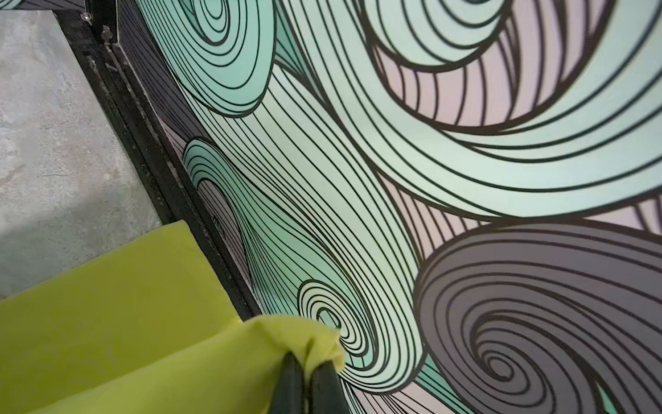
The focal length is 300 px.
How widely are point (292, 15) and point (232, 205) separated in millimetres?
215

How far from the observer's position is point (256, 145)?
0.933 feet

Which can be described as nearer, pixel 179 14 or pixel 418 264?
pixel 418 264

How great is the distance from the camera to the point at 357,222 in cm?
24.0

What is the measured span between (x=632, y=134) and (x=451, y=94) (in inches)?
2.75

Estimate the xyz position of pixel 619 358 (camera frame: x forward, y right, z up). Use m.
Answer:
(0.159, 0.135, -0.067)

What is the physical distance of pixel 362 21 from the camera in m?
0.18

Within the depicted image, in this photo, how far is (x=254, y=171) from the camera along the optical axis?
302 millimetres

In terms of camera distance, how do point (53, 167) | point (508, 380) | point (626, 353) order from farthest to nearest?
point (53, 167) > point (508, 380) > point (626, 353)

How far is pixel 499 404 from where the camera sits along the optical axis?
215 mm

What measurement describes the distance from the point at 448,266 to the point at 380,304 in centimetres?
7.7

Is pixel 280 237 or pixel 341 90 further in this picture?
pixel 280 237

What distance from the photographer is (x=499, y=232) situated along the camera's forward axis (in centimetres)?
17.3

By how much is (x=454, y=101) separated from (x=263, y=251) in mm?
258

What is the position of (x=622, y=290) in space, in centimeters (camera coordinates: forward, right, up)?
(14.8, 12.7, -3.4)

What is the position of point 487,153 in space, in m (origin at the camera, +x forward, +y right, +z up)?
(0.162, 0.079, 0.026)

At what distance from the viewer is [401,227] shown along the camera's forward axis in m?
0.21

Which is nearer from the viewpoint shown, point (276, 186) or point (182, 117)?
point (276, 186)

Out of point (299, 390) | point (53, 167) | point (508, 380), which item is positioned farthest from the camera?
point (53, 167)

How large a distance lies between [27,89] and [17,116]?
3.5cm

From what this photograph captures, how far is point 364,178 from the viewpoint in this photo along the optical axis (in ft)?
0.72

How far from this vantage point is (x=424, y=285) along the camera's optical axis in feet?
0.72

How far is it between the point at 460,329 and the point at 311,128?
0.17 m
